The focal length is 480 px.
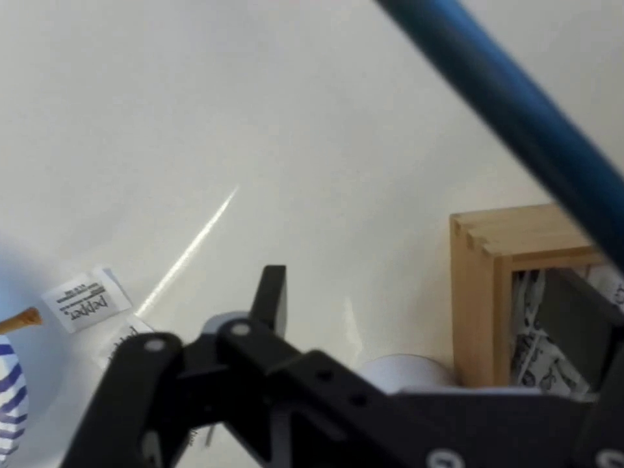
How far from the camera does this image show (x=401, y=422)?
0.249ft

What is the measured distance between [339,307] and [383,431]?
18.2 cm

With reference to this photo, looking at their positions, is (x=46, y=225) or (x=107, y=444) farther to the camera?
(x=46, y=225)

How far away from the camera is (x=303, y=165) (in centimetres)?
23.2

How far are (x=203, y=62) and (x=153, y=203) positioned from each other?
72 millimetres

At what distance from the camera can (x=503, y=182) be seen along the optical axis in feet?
0.778

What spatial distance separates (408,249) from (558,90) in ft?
0.340

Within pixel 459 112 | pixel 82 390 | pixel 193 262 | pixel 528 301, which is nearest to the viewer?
pixel 528 301

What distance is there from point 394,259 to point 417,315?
3.6 centimetres

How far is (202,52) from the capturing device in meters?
0.215

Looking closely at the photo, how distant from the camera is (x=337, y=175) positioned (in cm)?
23.4

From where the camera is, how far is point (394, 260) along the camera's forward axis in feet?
0.816

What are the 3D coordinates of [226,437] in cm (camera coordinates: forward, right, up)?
(27.9, -5.0, -11.9)

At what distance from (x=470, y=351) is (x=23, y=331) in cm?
23.2

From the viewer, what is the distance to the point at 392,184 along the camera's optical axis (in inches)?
9.29

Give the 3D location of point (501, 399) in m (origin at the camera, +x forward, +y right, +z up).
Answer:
(0.093, 0.037, -0.033)

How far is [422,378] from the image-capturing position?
0.814 ft

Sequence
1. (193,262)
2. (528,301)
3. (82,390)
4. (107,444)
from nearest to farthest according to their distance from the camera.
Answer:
(107,444) → (528,301) → (193,262) → (82,390)

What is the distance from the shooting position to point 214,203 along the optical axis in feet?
0.777

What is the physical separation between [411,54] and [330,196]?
2.98 inches

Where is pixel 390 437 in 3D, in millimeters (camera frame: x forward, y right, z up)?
(73, 12, -31)

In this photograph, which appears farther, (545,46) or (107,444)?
(545,46)

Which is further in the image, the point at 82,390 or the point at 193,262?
the point at 82,390
